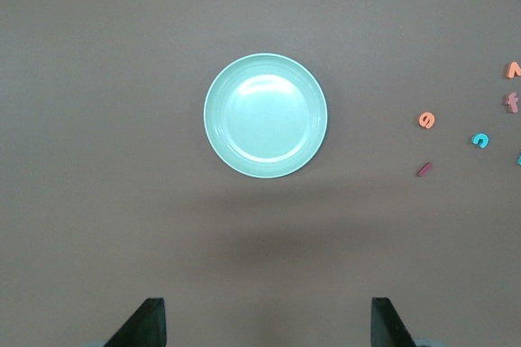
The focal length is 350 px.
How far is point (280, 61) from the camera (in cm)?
54.7
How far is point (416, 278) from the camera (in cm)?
63.5
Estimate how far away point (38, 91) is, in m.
0.570
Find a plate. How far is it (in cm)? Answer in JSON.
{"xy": [265, 105], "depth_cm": 57.1}
